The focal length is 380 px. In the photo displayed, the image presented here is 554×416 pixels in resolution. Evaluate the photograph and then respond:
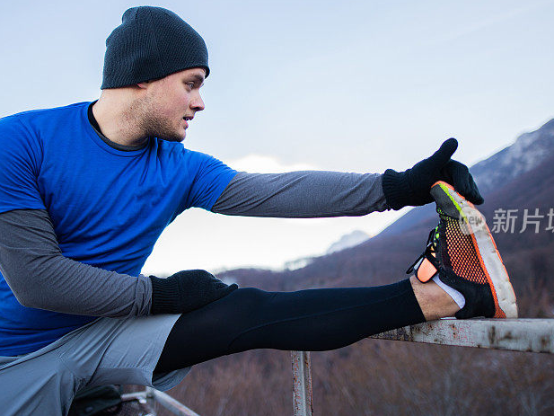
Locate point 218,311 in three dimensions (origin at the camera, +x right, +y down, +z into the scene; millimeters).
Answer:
(-158, 283, 1046)

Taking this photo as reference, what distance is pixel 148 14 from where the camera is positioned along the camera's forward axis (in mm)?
1255

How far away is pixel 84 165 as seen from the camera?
1.13 metres

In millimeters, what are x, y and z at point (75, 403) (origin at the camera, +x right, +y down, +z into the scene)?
(-987, 966, 1913)

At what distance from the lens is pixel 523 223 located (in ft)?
30.7

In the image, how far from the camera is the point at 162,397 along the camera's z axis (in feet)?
7.14

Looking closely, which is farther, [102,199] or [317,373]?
[317,373]

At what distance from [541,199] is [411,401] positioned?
25.2 ft

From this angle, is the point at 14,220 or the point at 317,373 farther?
the point at 317,373

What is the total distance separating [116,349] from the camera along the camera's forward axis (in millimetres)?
1089

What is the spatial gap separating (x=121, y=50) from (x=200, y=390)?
1142 cm

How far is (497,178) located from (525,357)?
13.1 metres

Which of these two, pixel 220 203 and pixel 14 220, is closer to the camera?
pixel 14 220

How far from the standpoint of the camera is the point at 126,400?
85.9 inches

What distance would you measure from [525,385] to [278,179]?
18.0 feet

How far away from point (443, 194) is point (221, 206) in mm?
745

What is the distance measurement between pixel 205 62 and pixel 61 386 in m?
1.06

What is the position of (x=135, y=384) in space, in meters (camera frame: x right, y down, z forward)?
(-0.41, 0.52, 1.13)

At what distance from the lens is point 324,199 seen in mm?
1232

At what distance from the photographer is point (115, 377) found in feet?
3.67

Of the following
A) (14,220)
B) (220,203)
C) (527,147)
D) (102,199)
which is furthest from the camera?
(527,147)

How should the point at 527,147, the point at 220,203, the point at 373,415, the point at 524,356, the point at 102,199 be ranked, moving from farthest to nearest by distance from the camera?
1. the point at 527,147
2. the point at 373,415
3. the point at 524,356
4. the point at 220,203
5. the point at 102,199

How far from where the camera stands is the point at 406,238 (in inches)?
598
